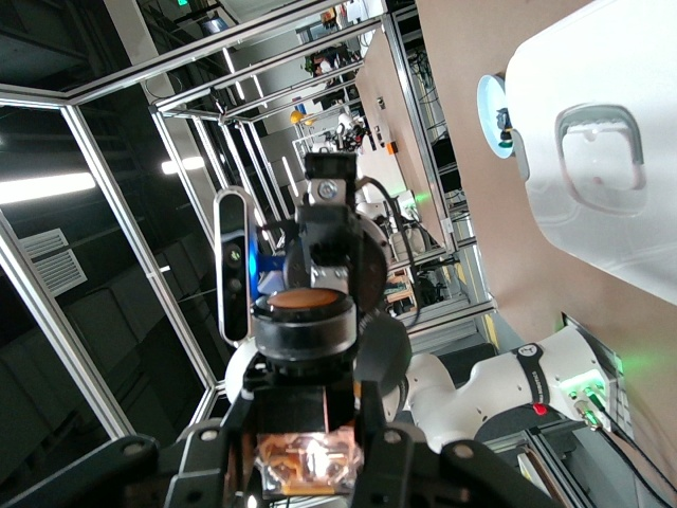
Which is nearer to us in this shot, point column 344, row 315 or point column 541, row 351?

point column 344, row 315

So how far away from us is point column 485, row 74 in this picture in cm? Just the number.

93.9

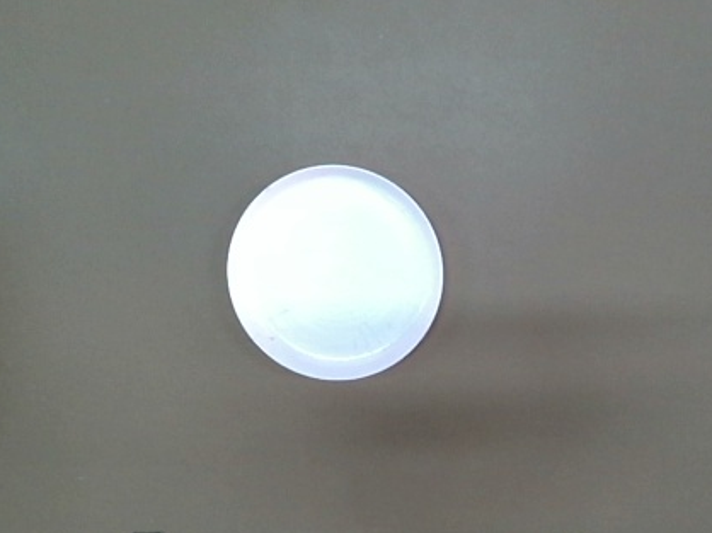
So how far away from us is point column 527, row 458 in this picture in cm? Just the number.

57.5

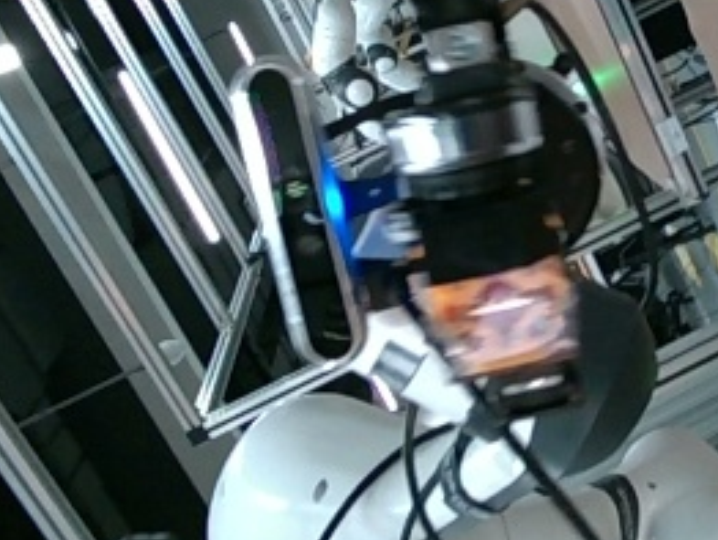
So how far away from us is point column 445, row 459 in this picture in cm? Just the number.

62.5

